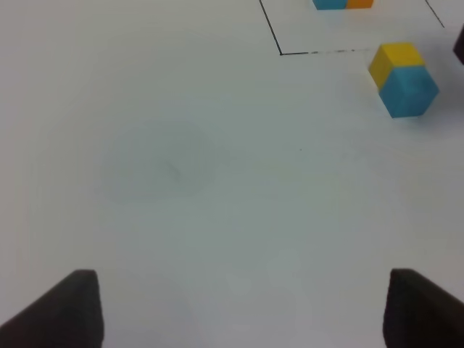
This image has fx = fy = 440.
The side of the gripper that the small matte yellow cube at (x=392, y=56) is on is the right.
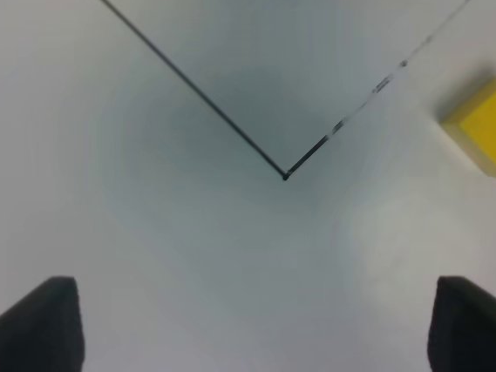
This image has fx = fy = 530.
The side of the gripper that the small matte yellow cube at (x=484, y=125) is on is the right.
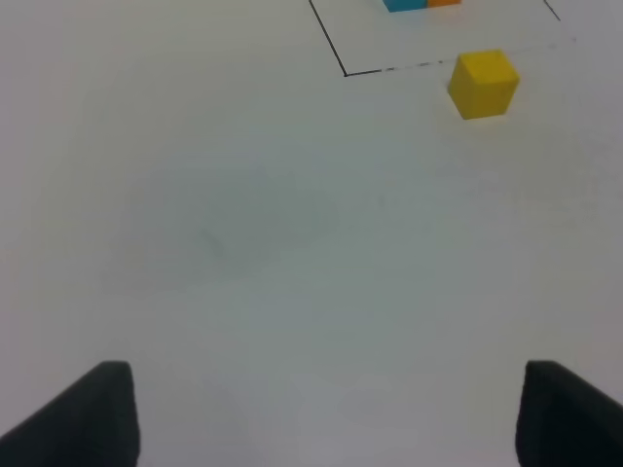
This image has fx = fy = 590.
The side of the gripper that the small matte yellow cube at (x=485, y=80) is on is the right.
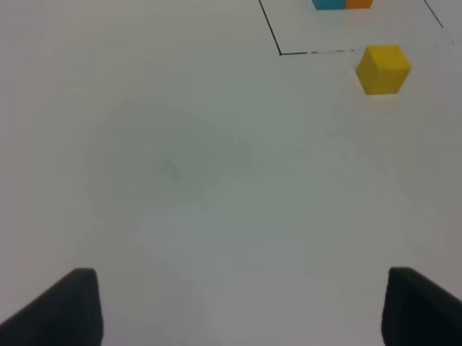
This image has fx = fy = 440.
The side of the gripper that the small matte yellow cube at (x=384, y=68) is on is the right.
